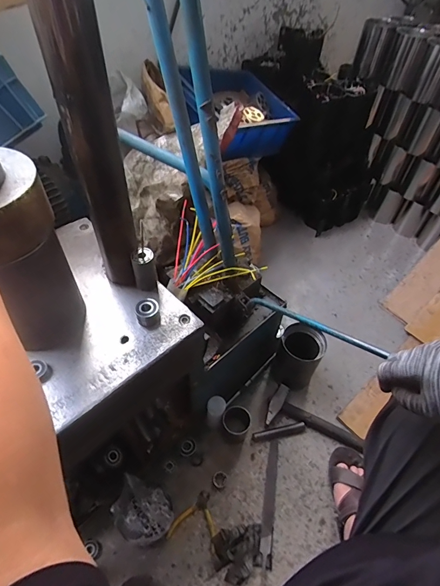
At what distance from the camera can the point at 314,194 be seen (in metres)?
1.375

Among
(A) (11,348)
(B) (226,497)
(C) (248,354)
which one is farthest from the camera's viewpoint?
(C) (248,354)

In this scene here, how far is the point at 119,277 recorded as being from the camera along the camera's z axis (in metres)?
0.634

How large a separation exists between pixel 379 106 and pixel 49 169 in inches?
45.51

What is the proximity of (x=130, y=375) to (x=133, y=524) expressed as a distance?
426 millimetres

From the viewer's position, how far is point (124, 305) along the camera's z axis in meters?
0.619

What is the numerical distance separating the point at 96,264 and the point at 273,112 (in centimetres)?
97.2

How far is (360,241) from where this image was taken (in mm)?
1442

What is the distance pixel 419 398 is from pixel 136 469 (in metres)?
0.648

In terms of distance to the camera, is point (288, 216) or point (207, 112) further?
point (288, 216)

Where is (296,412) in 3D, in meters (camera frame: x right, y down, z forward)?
(0.208, 0.325, 0.936)

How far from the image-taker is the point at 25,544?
17.9 centimetres

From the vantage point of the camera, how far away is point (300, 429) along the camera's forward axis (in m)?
0.919

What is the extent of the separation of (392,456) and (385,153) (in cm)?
129.7

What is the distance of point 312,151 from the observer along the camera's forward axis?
129.8 centimetres

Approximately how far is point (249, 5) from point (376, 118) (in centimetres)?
60.3

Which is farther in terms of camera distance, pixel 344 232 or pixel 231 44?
pixel 344 232

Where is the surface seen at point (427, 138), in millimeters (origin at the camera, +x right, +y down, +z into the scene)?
(730, -541, 1223)

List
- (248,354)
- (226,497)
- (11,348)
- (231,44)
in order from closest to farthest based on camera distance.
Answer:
(11,348) < (226,497) < (248,354) < (231,44)

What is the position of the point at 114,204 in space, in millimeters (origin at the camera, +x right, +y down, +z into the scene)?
(-158, -132, 533)

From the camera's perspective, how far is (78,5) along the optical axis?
360mm

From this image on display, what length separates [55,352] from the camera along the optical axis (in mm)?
556

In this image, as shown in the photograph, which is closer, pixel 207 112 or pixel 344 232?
pixel 207 112
